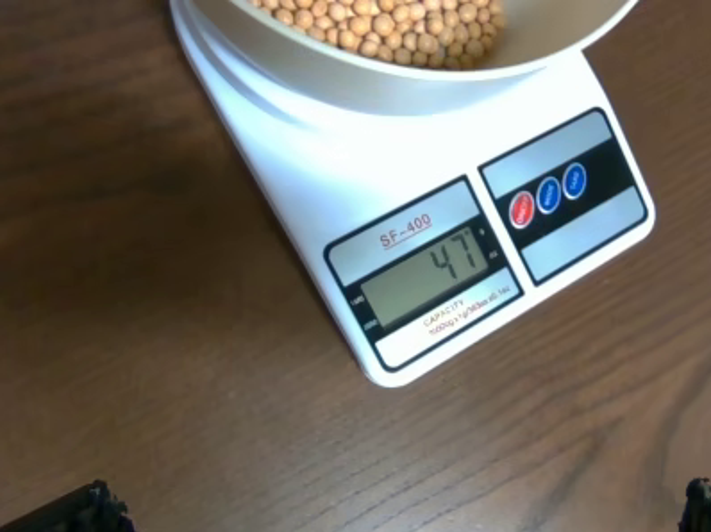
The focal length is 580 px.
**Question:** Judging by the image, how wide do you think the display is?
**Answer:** 0.018 meters.

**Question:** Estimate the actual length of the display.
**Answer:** 0.050 meters.

